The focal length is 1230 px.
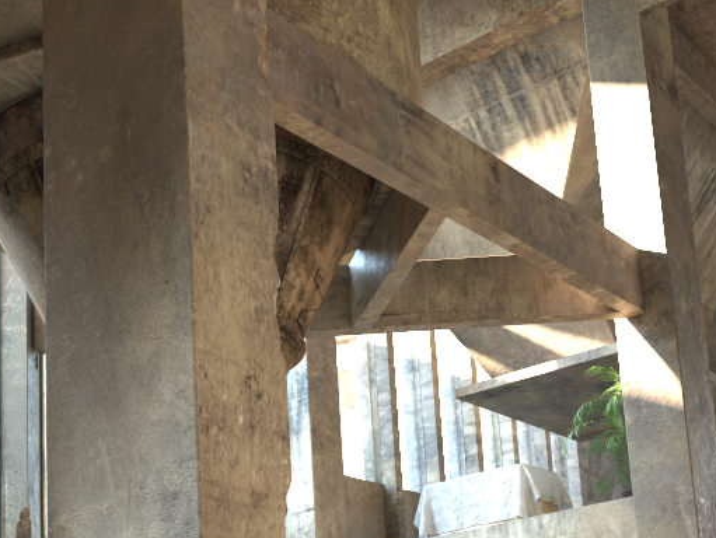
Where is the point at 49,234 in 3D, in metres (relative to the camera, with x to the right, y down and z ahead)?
(-1.60, -0.17, 6.59)

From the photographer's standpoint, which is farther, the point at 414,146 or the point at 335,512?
the point at 335,512

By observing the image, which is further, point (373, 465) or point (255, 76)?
point (373, 465)

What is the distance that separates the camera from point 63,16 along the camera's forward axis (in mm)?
6991

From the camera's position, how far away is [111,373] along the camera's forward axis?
5983 mm

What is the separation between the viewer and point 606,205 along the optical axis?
12669 millimetres

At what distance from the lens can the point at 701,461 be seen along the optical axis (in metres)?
11.4

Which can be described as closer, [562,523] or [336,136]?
[336,136]

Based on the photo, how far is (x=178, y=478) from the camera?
216 inches

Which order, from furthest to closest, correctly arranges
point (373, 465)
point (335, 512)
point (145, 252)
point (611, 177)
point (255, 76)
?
1. point (373, 465)
2. point (335, 512)
3. point (611, 177)
4. point (255, 76)
5. point (145, 252)

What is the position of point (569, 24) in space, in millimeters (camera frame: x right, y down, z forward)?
(2287, -2569, 14158)

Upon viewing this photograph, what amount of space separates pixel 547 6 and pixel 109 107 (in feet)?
27.3

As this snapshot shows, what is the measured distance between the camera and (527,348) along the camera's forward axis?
15668mm

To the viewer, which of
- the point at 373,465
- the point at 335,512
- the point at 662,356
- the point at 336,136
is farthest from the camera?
the point at 373,465

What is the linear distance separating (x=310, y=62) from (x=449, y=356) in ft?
159

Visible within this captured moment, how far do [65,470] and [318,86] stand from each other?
361cm

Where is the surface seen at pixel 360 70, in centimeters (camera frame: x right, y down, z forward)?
(2, -135, 914)

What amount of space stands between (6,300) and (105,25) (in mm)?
5892

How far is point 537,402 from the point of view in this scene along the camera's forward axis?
16144 millimetres

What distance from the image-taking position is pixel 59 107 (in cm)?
681

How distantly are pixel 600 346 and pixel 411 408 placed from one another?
40.2 meters

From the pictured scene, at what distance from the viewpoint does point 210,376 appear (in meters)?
5.67

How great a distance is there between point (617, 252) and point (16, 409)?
583 centimetres
